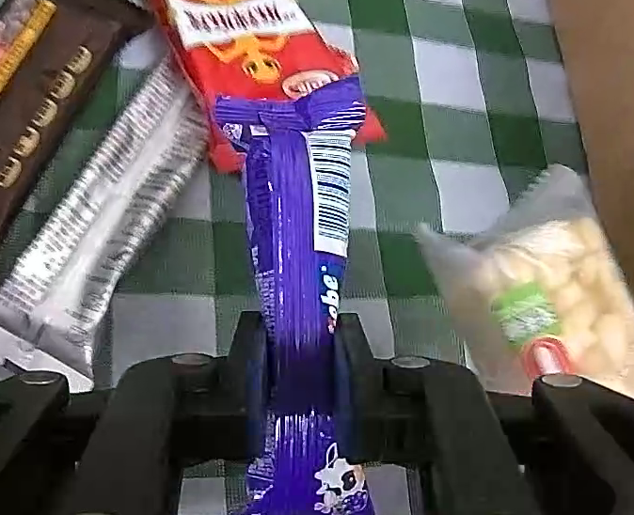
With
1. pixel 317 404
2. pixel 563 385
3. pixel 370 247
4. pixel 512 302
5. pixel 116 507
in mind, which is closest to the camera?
pixel 116 507

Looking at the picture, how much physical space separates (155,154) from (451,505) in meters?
0.182

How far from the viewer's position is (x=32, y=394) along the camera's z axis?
0.087 m

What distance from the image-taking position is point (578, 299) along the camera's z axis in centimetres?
16.8

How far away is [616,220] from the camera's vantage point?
0.935ft

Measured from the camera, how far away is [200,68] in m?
0.228

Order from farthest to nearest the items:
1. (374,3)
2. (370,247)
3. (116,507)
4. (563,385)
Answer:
1. (374,3)
2. (370,247)
3. (563,385)
4. (116,507)

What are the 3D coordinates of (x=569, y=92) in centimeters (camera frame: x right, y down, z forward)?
(12.4, -7.8, 32.1)

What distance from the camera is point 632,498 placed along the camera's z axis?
0.215ft

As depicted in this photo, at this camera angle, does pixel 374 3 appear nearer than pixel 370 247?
No

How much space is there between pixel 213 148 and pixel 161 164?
1.9 cm

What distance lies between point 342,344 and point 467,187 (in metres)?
0.168

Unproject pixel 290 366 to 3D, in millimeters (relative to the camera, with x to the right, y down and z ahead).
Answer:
(-5, 22, 141)

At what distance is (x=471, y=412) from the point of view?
3.51 inches

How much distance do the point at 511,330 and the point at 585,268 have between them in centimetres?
2.7

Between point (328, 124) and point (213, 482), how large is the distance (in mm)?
114

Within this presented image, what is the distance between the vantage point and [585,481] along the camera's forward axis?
7.4 cm

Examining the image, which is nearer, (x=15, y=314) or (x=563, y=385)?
(x=563, y=385)

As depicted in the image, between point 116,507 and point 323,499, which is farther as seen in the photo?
point 323,499

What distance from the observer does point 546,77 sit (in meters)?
0.318

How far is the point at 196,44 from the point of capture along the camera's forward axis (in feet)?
0.761

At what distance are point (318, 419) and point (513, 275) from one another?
0.199ft

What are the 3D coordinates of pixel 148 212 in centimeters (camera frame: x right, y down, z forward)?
(-5.3, -1.3, 21.5)
